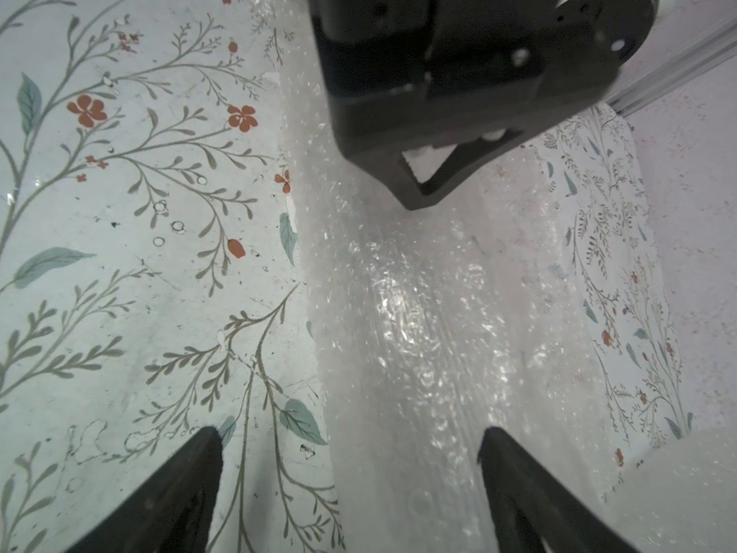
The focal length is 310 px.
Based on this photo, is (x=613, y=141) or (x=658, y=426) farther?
(x=613, y=141)

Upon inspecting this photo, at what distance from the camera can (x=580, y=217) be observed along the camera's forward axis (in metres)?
0.389

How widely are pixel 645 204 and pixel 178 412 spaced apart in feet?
2.153

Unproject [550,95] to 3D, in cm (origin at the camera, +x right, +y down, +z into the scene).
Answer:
(3.6, -3.4, 6.3)

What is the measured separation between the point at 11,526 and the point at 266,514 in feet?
0.309

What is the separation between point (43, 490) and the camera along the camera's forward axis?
0.114 meters

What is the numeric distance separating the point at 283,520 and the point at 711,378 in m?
0.552

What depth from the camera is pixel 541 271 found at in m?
0.321

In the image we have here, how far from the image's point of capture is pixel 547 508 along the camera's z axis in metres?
0.069

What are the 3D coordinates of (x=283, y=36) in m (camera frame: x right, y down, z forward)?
(-0.064, -0.168, 0.225)

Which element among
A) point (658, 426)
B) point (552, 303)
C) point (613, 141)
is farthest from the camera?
point (613, 141)

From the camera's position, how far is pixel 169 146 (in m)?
0.167

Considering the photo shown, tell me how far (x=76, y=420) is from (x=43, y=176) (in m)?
0.105

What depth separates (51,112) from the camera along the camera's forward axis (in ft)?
0.466

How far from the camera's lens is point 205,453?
0.085m

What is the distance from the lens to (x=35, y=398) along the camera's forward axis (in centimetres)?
11.8

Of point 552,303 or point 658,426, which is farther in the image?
point 658,426
